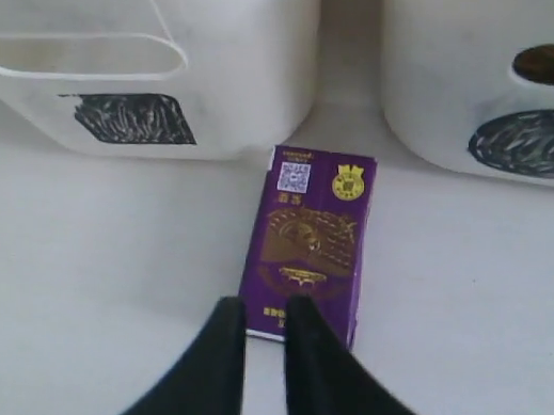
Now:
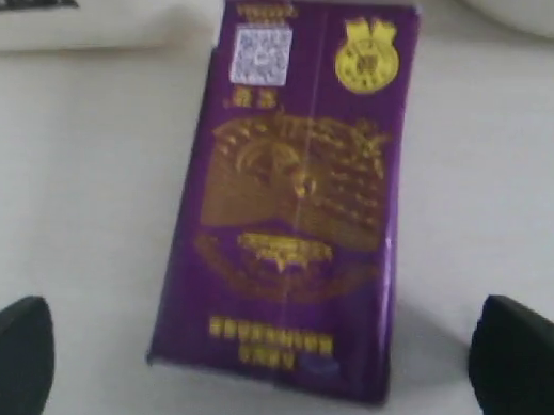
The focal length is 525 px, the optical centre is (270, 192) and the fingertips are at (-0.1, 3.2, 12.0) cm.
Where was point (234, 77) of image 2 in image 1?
[279, 187]
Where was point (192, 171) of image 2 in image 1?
[255, 234]
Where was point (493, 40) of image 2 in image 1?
[419, 169]
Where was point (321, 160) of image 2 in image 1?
[323, 232]
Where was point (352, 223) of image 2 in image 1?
[338, 264]
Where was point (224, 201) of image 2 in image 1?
[272, 250]
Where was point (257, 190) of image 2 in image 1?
[289, 245]
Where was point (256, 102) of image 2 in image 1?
[290, 201]
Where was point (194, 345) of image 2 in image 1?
[256, 320]
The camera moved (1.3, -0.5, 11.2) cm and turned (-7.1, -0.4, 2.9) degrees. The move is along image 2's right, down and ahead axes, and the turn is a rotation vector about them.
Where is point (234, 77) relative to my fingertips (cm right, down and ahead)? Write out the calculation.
Match in image 1: (279, 187)
Lens distortion: small
Corrected for the turn = (279, 187) rotated by (7.1, 0.4, -2.9) degrees = (281, 121)
Shift in x = 281 - 234 = 47 px
Pixels from centre = 281 - 270 = 11 px
Depth = (focal length * move right - pixels from centre * move ahead) / shift = (525 * 1.3 - 11 * 11.2) / 47 = (682.5 - 123.2) / 47 = 559.3 / 47 = 11.9 cm
Right of the camera = (x - centre x) * depth / focal length = (234 - 270) * 11.9 / 525 = -0.8 cm
Down from the camera = (y - centre y) * depth / focal length = (77 - 192) * 11.9 / 525 = -2.6 cm
Offset = (right, down, depth) - fingertips = (-0.8, -2.6, 11.9) - (-0.1, 3.2, 12.0) = (-0.7, -5.8, -0.1) cm
Would the fingertips close on that exact spot? no
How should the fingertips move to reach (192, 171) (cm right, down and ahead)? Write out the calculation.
Match in image 1: (255, 234)
Lens distortion: small
Corrected for the turn = (255, 234) rotated by (7.1, 0.4, -2.9) degrees = (259, 169)
Shift in x = 259 - 192 = 67 px
Pixels from centre = 259 - 270 = -11 px
Depth = (focal length * move right - pixels from centre * move ahead) / shift = (525 * 1.3 - (-11) * 11.2) / 67 = (682.5 - (-123.2)) / 67 = 805.7 / 67 = 12.0 cm
Right of the camera = (x - centre x) * depth / focal length = (192 - 270) * 12.0 / 525 = -1.8 cm
Down from the camera = (y - centre y) * depth / focal length = (171 - 192) * 12.0 / 525 = -0.5 cm
Offset = (right, down, depth) - fingertips = (-1.8, -0.5, 12.0) - (-0.1, 3.2, 12.0) = (-1.7, -3.7, 0.0) cm
Would the fingertips close on that exact spot? no
